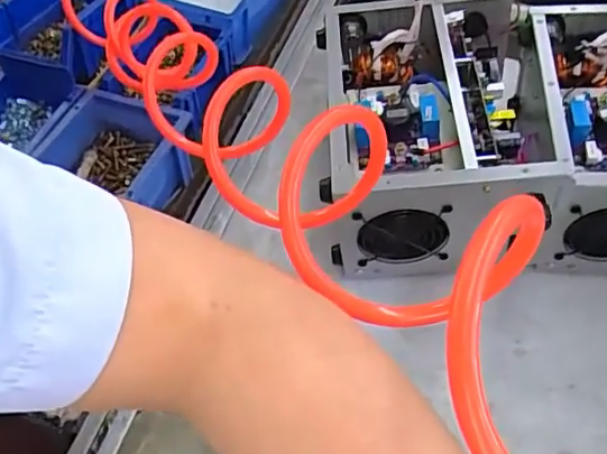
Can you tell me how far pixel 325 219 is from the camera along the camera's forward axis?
0.349 meters

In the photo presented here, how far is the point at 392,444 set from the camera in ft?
0.698

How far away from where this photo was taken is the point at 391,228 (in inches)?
23.27

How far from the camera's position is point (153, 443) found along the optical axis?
23.01 inches

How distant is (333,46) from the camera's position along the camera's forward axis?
71.6cm

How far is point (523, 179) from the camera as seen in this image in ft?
1.765

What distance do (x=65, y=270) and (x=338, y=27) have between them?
0.594m

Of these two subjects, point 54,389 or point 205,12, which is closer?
point 54,389

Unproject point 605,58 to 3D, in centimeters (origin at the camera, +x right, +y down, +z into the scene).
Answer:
(33.2, -18.5, 66.8)

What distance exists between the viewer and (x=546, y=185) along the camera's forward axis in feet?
1.757

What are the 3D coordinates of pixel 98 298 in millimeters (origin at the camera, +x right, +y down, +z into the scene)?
(-58, 20, 186)

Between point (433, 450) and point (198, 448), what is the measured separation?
404mm

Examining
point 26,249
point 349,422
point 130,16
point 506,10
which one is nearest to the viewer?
point 26,249

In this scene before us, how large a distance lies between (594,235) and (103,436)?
0.496 meters

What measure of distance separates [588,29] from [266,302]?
2.166 ft

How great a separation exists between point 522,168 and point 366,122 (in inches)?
11.66

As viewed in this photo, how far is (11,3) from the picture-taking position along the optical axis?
0.710m

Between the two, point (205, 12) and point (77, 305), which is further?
point (205, 12)

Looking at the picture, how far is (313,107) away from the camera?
32.40 inches

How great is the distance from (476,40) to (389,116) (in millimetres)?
189

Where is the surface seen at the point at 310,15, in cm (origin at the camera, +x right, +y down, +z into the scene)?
(1.0, -31.6, 93.4)

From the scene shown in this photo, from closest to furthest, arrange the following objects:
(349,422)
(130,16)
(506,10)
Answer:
(349,422), (130,16), (506,10)

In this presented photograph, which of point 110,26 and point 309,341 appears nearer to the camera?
point 309,341
